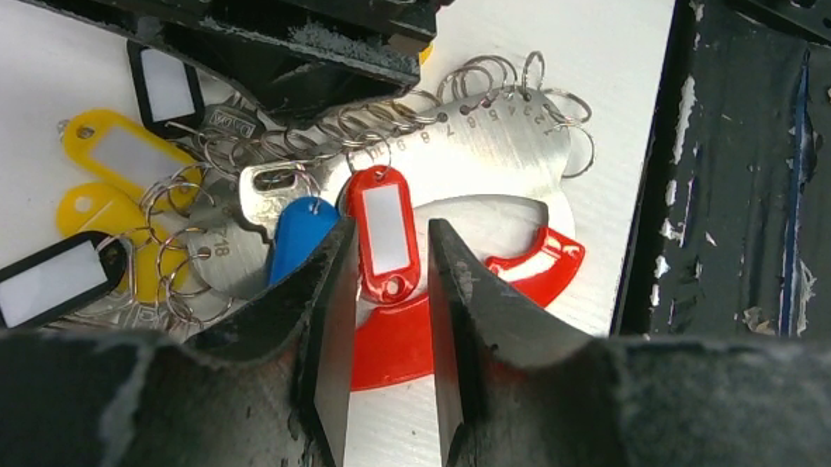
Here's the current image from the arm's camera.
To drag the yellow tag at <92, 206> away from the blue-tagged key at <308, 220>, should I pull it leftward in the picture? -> Yes.
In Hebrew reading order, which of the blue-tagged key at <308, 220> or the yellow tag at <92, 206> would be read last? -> The yellow tag.
